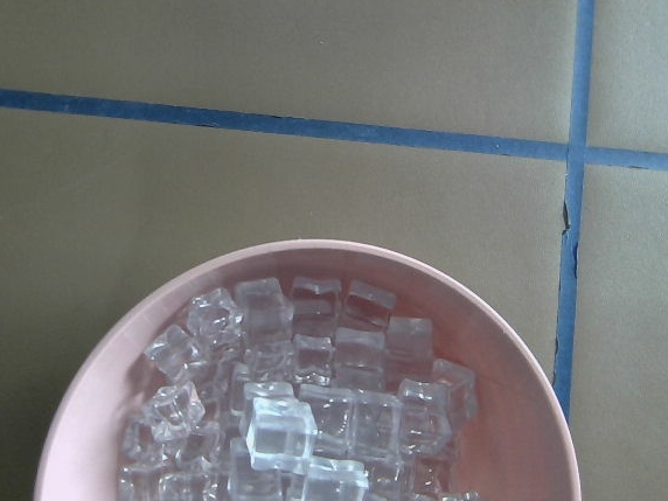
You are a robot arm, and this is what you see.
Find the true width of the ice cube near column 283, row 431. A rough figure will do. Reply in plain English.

To fit around the ice cube near column 283, row 431, the fingers should spread 29 millimeters.

